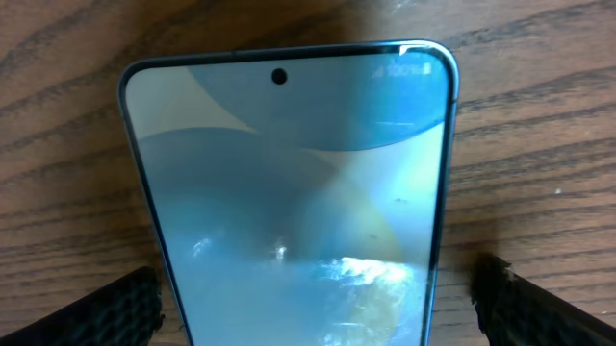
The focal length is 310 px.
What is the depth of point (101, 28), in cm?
7.5
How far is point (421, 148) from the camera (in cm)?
7.6
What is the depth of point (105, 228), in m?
0.10
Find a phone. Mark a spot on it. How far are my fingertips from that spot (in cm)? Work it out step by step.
Where the fingertips would meet: at (305, 284), depth ≈ 9.5 cm
Phone: at (290, 139), depth ≈ 7.6 cm
Ahead = object depth - fingertip depth = 7.6 - 9.5 = -1.9 cm
Right of the fingertips ≈ -0.4 cm
Down from the fingertips ≈ -4.2 cm
Distance = sqrt(ahead^2 + right^2 + down^2) = sqrt((-1.9)^2 + (-0.4)^2 + (-4.2)^2) = 4.6 cm
